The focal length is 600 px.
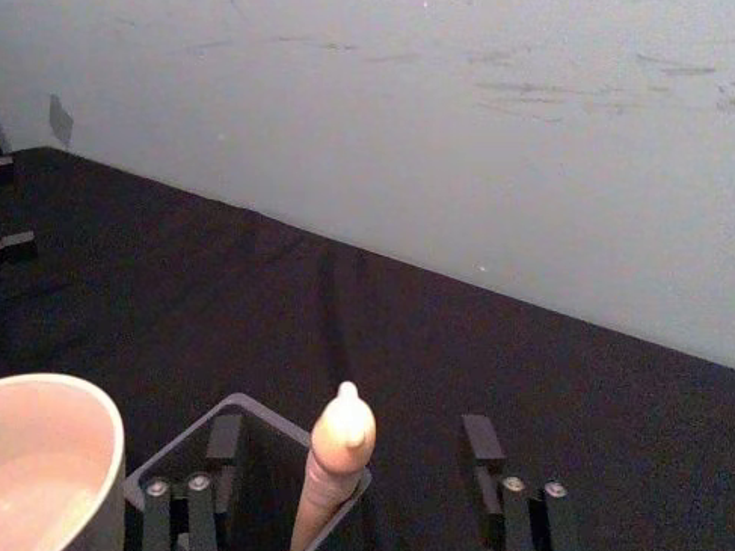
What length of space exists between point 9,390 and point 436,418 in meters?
0.239

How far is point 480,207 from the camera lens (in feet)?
1.471

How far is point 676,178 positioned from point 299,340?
263 millimetres

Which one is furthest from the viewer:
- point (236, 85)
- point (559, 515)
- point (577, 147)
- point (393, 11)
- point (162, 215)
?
point (162, 215)

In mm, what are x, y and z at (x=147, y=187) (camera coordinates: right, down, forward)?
(-255, -101, 668)

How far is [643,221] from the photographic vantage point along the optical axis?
383mm

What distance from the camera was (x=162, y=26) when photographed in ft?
1.828

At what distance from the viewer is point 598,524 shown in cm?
30.3

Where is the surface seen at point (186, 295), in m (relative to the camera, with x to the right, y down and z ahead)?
(-0.151, 0.016, 0.486)

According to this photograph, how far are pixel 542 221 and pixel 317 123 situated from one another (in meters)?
0.204

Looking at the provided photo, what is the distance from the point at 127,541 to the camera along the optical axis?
30.3 cm

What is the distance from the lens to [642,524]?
30.3 cm

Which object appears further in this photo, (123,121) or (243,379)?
(123,121)

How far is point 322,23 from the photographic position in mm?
450

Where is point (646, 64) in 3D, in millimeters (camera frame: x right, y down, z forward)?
(156, -119, 337)

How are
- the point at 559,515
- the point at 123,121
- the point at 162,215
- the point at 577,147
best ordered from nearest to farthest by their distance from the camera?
the point at 559,515 → the point at 577,147 → the point at 162,215 → the point at 123,121

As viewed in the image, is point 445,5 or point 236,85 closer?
point 445,5

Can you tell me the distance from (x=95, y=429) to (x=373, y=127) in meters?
0.299

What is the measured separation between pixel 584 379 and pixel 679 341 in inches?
3.09

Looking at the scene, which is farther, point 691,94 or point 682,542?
point 691,94

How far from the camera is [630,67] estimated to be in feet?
1.124

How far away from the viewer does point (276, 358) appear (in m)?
0.413

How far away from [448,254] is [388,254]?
0.201 ft
